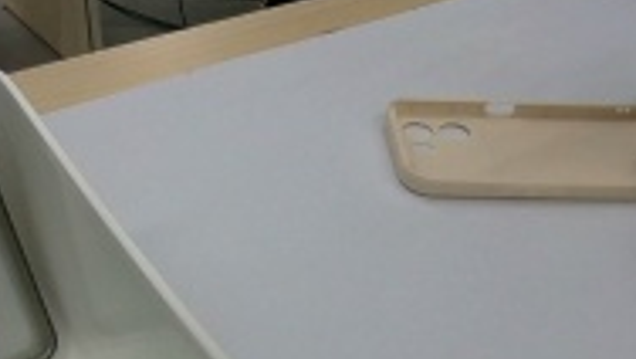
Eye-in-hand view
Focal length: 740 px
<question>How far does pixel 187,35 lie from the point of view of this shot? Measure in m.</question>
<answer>0.557</answer>
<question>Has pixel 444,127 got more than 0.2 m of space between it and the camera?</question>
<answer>Yes.</answer>
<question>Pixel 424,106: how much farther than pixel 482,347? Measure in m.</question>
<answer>0.142</answer>
